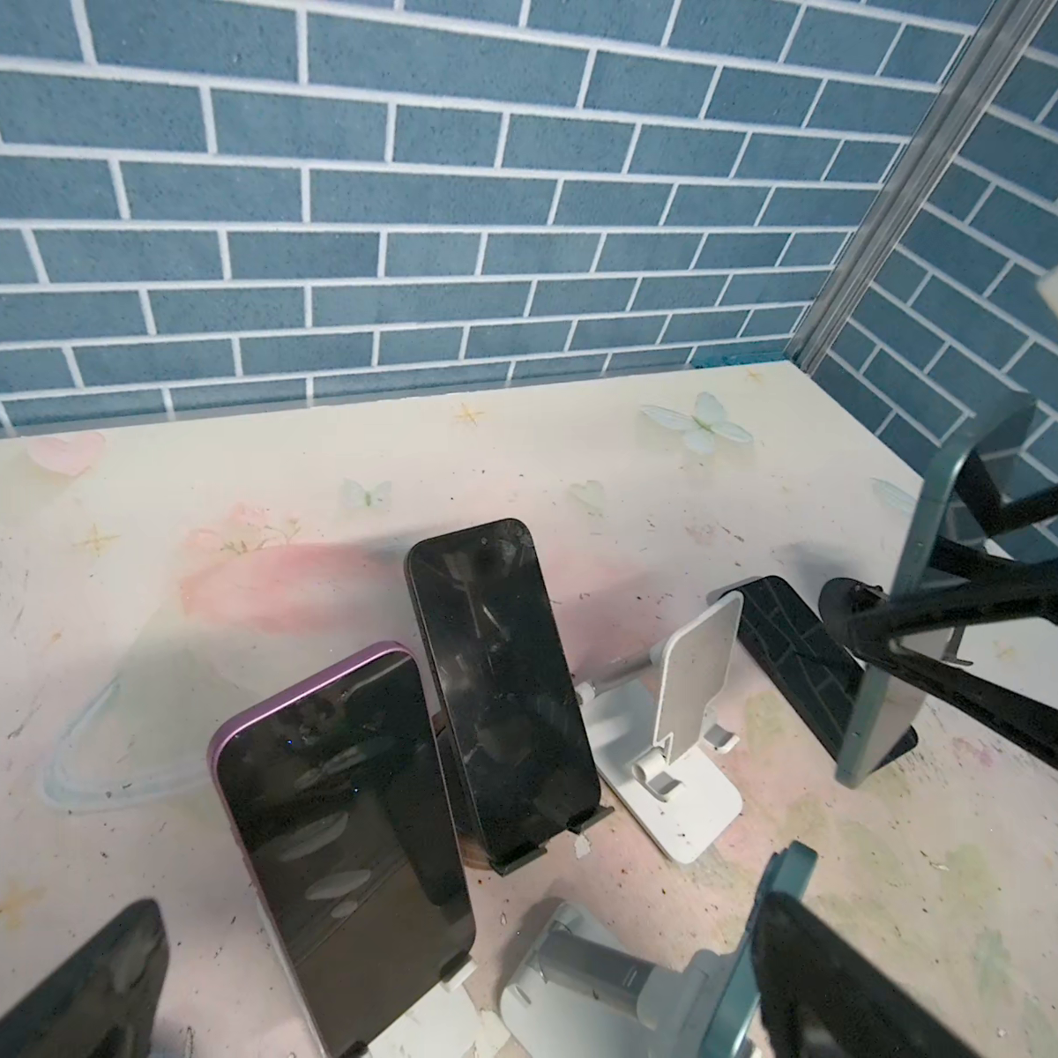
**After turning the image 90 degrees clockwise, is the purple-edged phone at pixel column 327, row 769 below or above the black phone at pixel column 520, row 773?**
Above

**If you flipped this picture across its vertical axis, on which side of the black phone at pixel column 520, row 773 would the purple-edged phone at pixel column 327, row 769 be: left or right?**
Right

